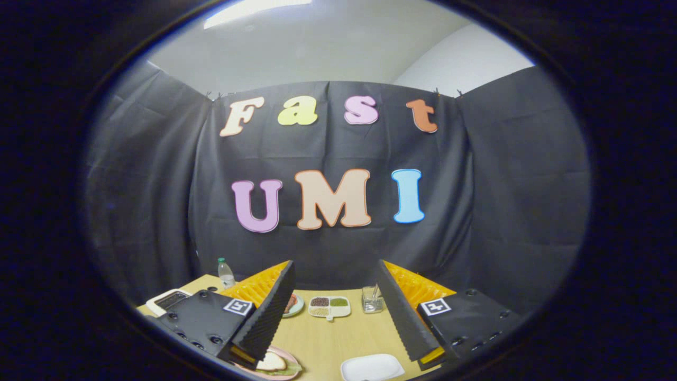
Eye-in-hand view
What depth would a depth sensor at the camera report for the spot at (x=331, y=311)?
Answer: 51.5 centimetres
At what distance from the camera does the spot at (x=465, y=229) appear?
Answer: 84.4 centimetres
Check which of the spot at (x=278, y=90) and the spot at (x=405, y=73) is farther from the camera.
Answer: the spot at (x=405, y=73)
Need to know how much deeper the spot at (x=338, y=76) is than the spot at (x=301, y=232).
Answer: 100.9 centimetres
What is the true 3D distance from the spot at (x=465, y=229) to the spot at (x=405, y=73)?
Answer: 216.9 centimetres
